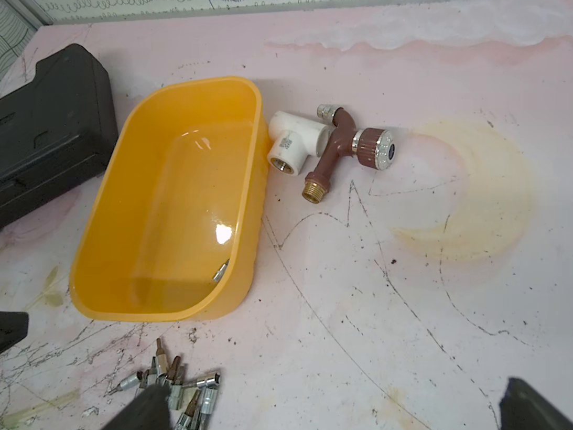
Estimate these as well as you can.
Is the fingertip distance to the shallow yellow plastic storage box located at [176, 215] shorter than 0.2 meters?

no

How far should I advance the hand so its fingertips are level with the brown tap located at [368, 143]? Tell me briefly.

Approx. 0.271 meters.

Exercise: find the lateral displacement from the fingertips to the white pipe fitting located at [299, 135]. Tell me briefly.

0.036 meters to the left, approximately.

How far ahead of the fingertips, in the direction they point, is the white pipe fitting located at [299, 135]? Tell me briefly.

Looks like 0.300 meters.

How should I move, left or right, to get my gripper in line with the brown tap located at [368, 143]? Tell me briefly.

Looks like right.

